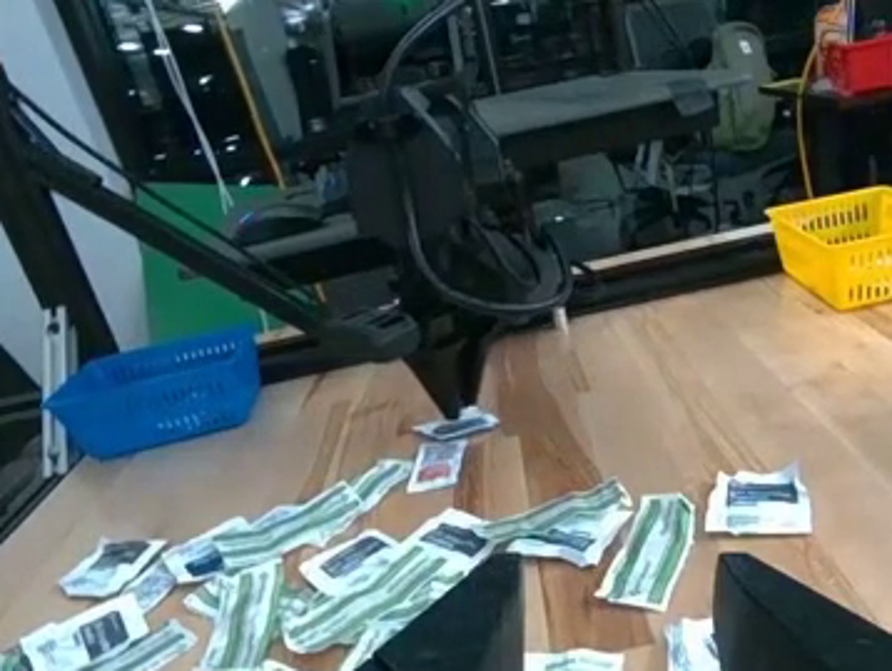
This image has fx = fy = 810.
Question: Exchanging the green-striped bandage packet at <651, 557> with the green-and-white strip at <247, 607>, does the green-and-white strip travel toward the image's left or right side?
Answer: right

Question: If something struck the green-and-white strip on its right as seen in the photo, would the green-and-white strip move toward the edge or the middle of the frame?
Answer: the edge

